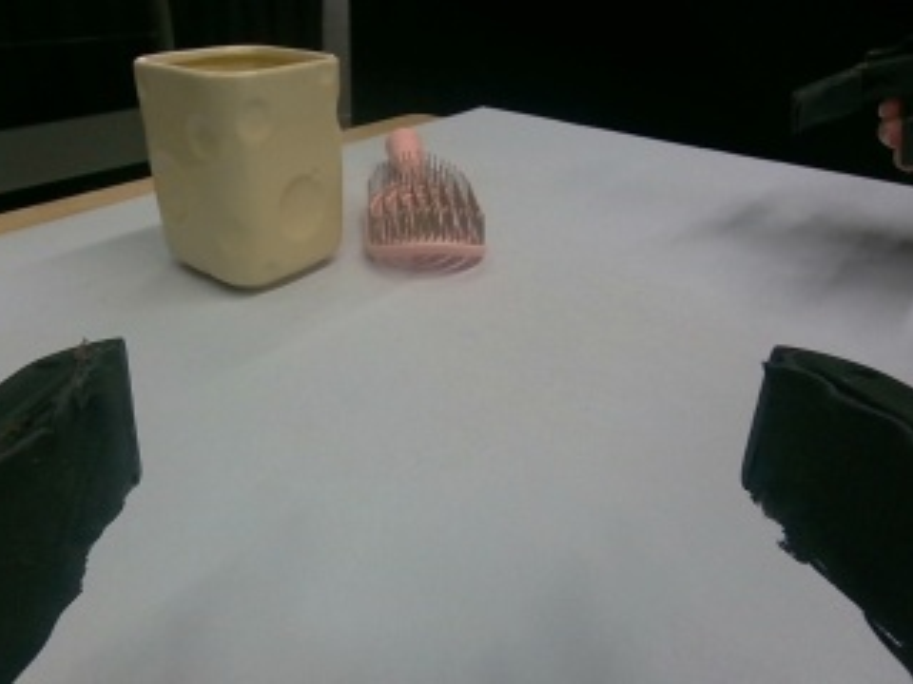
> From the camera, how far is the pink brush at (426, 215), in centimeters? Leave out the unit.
35.6
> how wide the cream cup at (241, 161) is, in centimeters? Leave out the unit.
9.8
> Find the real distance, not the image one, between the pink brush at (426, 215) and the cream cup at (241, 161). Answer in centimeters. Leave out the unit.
11.4
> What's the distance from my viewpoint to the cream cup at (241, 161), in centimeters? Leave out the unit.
28.8
